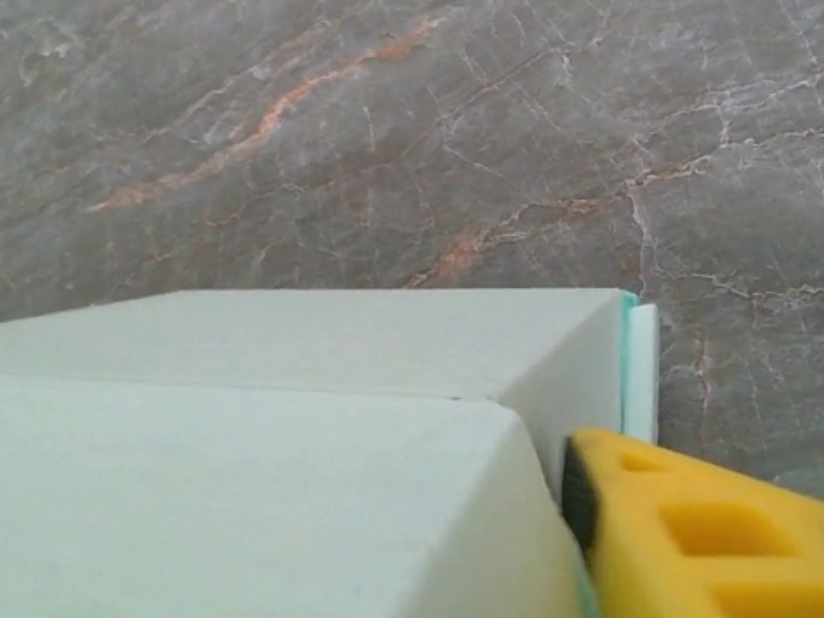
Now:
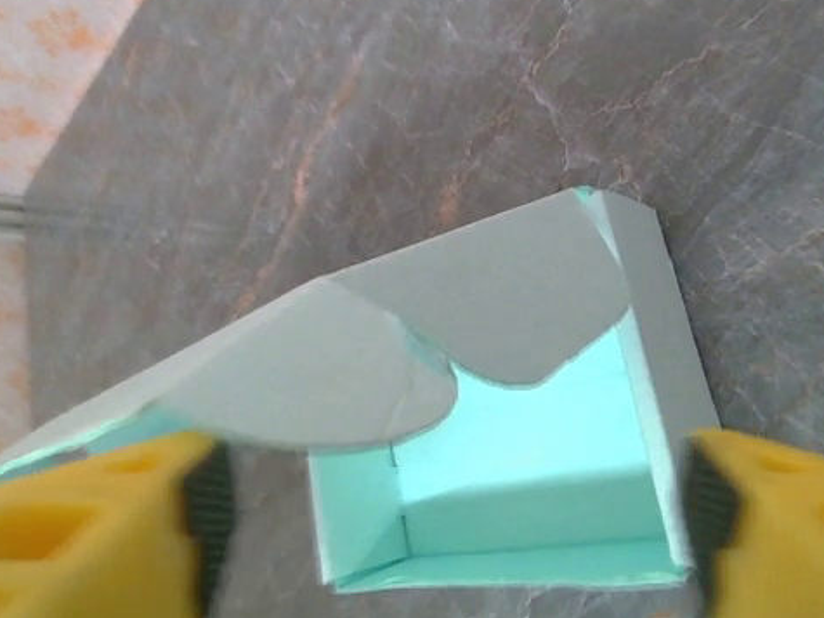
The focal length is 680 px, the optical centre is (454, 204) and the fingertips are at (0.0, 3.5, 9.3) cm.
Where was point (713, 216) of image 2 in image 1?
[786, 479]
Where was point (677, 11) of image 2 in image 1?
out of view
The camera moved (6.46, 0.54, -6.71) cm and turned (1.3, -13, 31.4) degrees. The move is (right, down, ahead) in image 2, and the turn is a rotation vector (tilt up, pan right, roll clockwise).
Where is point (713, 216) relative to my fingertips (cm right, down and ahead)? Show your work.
Match in image 1: (786, 479)
Lens distortion: small
Corrected for the turn = (786, 479) rotated by (-1.3, 13, -31.4) degrees = (1128, 247)
Parallax in x = 1128 - 713 = 415 px
Pixels from centre = 1128 - 454 = 674 px
Depth = (focal length × move right - pixels from centre × move ahead) / parallax = (680 × 6.46 - 674 × (-6.71)) / 415 = (4392.8 - (-4522.54)) / 415 = 8915.34 / 415 = 21.5 cm
Right of the camera = (x - centre x) × depth / focal length = (713 - 454) × 21.5 / 680 = 8.2 cm
Down from the camera = (y - centre y) × depth / focal length = (216 - 204) × 21.5 / 680 = 0.4 cm
From the fingertips = (right, down, depth) - fingertips = (8.2, 0.4, 21.5) - (0.0, 3.5, 9.3) = (8.2, -3.1, 12.2) cm
Between the fingers? no
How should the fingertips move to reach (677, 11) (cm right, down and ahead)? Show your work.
Match in image 1: out of view, so can't triangulate
Estimated depth ≈ 23.0 cm
Right of the camera = (x - centre x) × depth / focal length = (677 - 454) × 23.0 / 680 = 7.5 cm
Down from the camera = (y - centre y) × depth / focal length = (11 - 204) × 23.0 / 680 = -6.5 cm
From the fingertips = (right, down, depth) - fingertips = (7.5, -6.5, 23.0) - (0.0, 3.5, 9.3) = (7.5, -10.0, 13.7) cm
Between the fingers? no
